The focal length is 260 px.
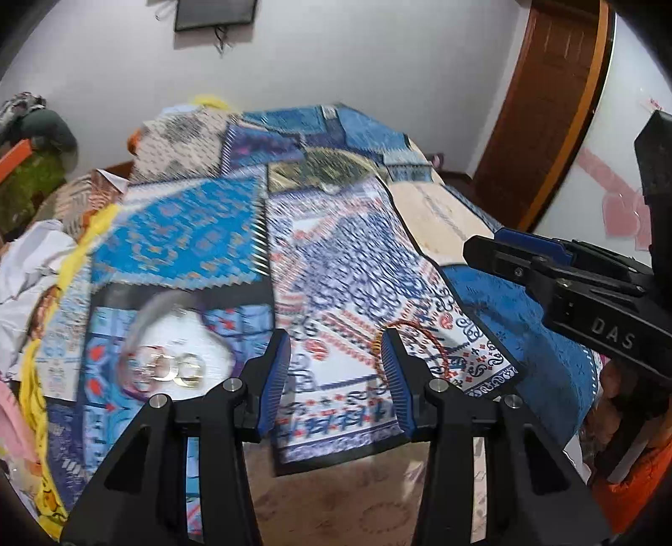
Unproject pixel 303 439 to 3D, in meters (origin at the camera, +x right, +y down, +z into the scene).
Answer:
(-0.018, 0.092, 0.122)

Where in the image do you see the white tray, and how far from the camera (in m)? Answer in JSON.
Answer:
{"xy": [188, 336], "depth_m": 0.174}

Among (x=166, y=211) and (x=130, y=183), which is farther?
(x=130, y=183)

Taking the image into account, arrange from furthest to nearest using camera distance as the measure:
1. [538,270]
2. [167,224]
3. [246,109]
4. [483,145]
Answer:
[483,145]
[246,109]
[167,224]
[538,270]

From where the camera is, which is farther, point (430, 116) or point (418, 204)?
point (430, 116)

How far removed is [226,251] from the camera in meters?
0.27

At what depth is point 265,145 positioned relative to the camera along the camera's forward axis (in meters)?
0.58

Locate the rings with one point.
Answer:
[173, 368]

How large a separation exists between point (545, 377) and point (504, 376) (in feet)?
0.15

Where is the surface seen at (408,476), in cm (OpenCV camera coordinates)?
(3.9, 11.1, 10.4)

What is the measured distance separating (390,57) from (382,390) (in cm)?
170.0

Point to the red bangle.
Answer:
(424, 336)

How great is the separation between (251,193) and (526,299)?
15.92 inches

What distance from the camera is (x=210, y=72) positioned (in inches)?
36.12

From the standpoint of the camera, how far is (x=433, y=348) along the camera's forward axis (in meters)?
0.18

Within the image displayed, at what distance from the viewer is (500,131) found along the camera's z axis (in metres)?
1.54

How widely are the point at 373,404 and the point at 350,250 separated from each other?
13.6 cm

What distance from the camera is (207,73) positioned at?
91.6 centimetres

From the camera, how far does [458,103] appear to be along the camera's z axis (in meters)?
1.47

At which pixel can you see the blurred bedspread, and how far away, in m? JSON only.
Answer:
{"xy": [357, 273], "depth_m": 0.217}

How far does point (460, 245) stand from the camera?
0.31 m
